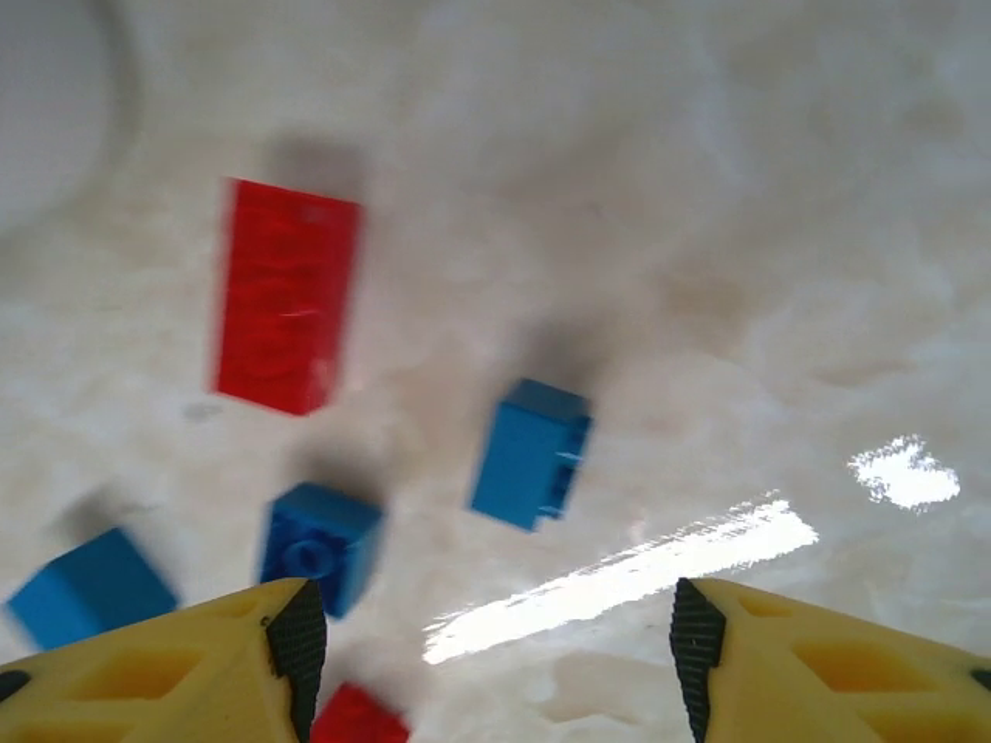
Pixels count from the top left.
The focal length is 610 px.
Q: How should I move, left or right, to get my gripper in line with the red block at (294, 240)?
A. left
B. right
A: A
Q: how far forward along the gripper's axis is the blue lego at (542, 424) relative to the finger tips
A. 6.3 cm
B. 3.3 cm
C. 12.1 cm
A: A
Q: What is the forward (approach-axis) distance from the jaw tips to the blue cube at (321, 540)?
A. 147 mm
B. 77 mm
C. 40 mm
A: B
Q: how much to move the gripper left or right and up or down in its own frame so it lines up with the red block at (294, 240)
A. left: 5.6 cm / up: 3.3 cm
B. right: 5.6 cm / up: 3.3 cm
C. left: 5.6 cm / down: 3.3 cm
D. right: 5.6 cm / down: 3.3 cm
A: A
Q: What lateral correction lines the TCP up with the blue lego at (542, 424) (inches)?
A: Right: 0.4 in.
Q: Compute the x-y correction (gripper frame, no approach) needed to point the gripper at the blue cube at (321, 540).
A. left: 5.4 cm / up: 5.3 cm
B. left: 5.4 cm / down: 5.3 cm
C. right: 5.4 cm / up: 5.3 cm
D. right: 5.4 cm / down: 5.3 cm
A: B
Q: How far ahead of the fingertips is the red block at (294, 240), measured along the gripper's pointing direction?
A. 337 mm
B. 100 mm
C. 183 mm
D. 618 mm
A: B
